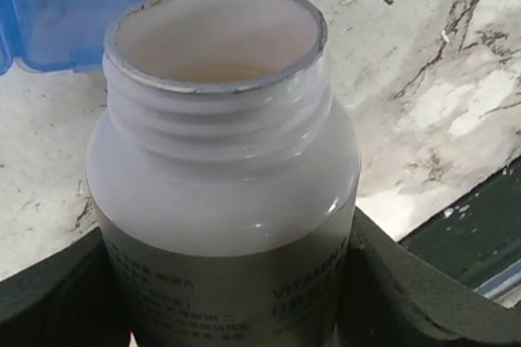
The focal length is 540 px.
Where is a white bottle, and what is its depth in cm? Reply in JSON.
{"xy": [223, 154], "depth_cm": 7.9}
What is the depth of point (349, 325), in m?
0.12
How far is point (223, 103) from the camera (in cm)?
7.3
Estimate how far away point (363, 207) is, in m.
0.19
